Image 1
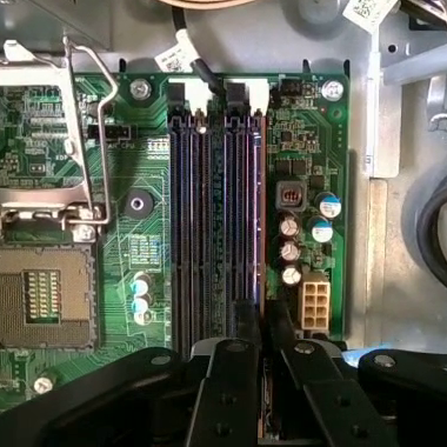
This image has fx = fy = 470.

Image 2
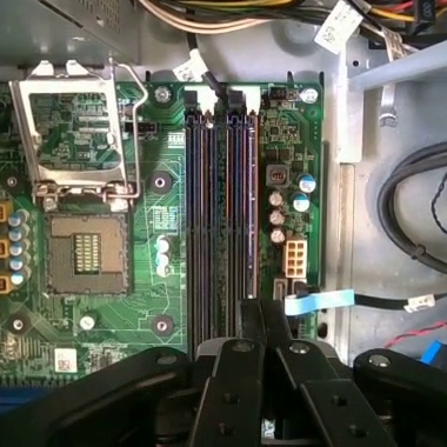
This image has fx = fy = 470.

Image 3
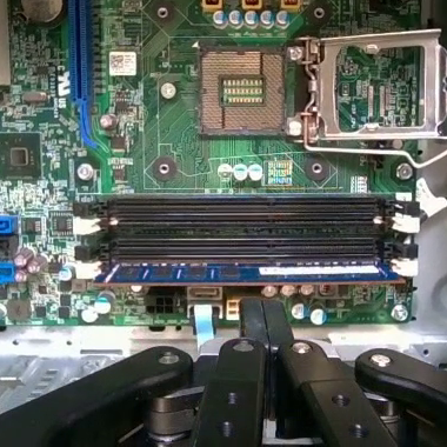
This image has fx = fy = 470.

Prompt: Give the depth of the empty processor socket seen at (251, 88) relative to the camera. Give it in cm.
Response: 22.4

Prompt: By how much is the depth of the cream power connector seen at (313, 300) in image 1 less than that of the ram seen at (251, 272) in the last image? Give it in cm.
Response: 3.9

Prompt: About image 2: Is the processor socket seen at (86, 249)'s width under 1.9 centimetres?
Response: No.

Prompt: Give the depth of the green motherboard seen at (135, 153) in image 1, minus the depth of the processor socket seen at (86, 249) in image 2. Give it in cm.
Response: -5.9

